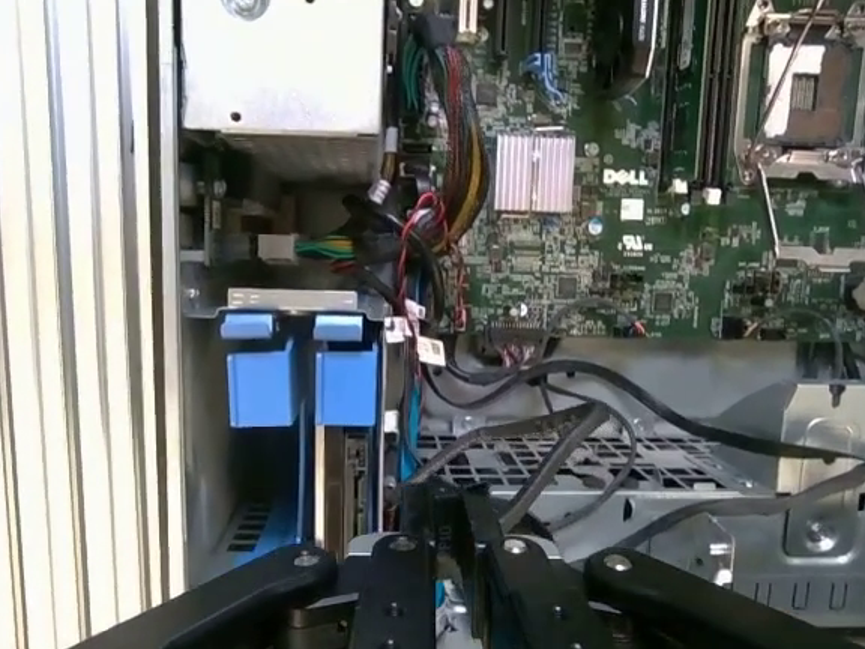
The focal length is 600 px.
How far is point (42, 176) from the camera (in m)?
0.336
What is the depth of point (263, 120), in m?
0.185
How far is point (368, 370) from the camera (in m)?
0.207
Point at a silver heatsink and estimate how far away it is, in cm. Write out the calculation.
Pixel: (535, 161)
Opposite edges: (534, 132), (534, 212)
Apparent span = 212 - 132 = 80 px
Actual span ≈ 4.3 cm
Distance from the camera = focal length · actual span / apparent span = 600 · 4.3 / 80 = 32.2 cm
